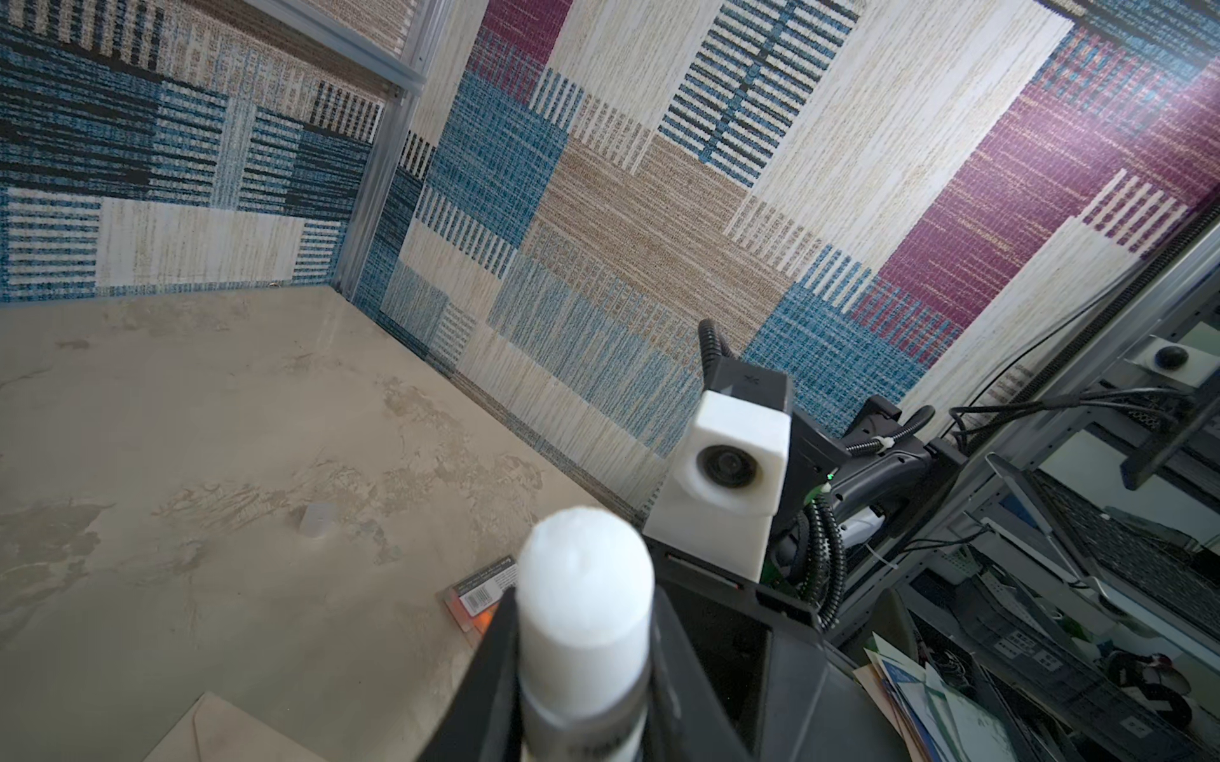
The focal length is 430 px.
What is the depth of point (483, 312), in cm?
78.5
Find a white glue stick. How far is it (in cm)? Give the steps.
Pixel: (586, 564)
Opposite edges: (520, 634), (648, 634)
Span in the image = 648 − 520 = 128 px
True span ≈ 2.0 cm
Distance from the camera = focal length × true span / span in the image = 430 × 2.0 / 128 = 6.7 cm
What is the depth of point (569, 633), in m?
0.06
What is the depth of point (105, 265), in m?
0.53
